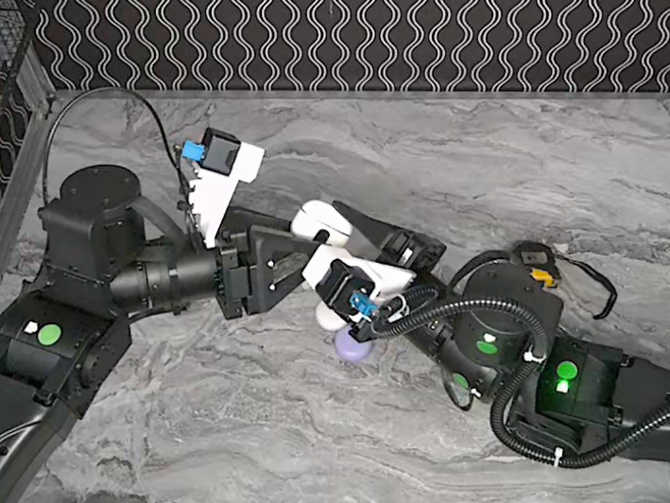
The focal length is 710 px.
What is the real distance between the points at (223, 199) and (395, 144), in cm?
61.8
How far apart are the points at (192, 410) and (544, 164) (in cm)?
65.4
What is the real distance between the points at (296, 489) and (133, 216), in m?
0.473
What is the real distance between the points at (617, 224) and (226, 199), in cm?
70.9
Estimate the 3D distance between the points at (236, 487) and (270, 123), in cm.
58.5
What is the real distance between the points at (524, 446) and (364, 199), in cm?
60.4
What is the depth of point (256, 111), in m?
1.214
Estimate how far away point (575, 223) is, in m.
1.067
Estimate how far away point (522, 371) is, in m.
0.513
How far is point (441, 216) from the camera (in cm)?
107.0
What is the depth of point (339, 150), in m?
1.157
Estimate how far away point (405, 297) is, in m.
0.527
